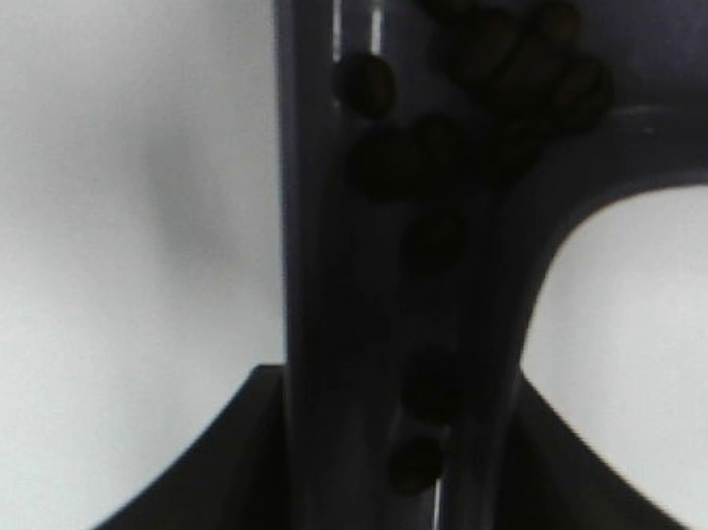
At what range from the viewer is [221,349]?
0.16m

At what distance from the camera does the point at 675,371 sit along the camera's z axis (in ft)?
0.57

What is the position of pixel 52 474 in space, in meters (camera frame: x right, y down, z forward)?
(-0.065, 0.045, 0.175)

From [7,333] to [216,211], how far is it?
49 mm

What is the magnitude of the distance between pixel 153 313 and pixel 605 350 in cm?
9.6

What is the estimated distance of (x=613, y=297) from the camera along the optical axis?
0.16 m

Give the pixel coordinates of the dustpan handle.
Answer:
[389,396]

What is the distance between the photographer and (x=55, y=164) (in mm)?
138

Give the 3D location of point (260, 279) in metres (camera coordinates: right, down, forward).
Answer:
(-0.018, 0.003, 0.153)

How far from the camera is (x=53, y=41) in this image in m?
0.13

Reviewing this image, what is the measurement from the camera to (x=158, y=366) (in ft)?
0.53

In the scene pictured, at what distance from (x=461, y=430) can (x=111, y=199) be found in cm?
7.4

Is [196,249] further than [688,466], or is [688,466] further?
[688,466]

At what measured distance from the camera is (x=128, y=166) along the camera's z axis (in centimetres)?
13.9

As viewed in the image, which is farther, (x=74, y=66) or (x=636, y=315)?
(x=636, y=315)

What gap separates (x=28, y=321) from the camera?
15.4 cm

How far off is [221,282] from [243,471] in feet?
0.23

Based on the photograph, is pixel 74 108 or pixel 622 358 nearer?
pixel 74 108
